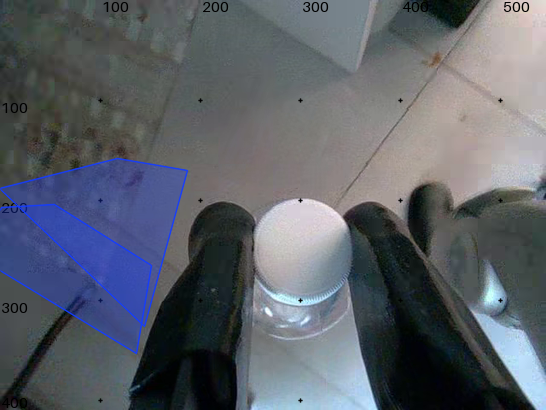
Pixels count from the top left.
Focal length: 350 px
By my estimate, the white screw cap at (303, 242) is 9.0 cm from the camera.
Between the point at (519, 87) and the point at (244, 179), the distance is 47.6 cm.
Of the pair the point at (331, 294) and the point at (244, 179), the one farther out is the point at (244, 179).
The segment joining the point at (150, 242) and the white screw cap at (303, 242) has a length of 70.1 cm.
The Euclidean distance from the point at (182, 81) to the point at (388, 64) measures 37.4 cm.
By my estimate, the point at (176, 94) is 66.1 cm from the camera.
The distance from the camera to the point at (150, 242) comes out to 73.2 cm.
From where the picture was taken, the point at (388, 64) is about 57.0 cm away.
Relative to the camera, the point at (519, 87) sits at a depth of 54.0 cm.
